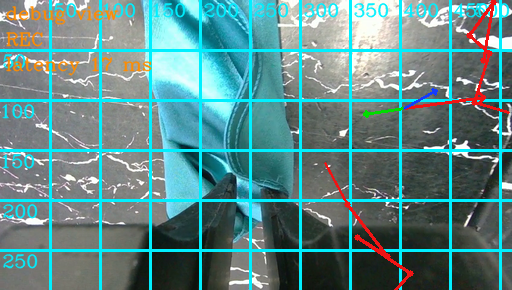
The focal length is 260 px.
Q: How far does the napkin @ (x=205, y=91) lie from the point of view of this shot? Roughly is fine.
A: 0.16m.
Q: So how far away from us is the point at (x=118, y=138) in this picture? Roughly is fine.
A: 0.20m.
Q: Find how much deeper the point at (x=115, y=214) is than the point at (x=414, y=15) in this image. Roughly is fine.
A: 0.08m.
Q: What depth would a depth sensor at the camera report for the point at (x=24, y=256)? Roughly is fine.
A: 0.03m.
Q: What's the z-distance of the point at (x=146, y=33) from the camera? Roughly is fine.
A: 0.16m.
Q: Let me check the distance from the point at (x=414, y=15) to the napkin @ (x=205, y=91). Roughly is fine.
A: 0.13m.
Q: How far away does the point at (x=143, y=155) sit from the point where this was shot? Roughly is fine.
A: 0.20m.
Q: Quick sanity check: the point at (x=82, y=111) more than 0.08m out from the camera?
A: Yes.
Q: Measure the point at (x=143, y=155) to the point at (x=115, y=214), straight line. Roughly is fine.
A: 0.07m.
